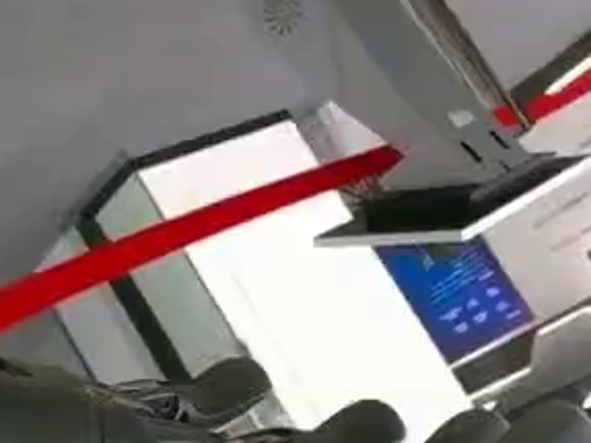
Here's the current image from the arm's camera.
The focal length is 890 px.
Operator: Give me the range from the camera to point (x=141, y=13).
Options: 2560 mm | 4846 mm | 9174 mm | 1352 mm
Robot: 2560 mm
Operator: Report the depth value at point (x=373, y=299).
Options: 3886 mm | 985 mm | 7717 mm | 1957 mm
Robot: 3886 mm
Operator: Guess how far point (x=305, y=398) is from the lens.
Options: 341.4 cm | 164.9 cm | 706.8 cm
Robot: 341.4 cm
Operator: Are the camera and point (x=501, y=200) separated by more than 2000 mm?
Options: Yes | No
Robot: No
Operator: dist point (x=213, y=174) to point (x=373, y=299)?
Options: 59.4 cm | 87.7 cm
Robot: 87.7 cm
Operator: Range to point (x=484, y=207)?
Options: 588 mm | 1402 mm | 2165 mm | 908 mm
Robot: 1402 mm
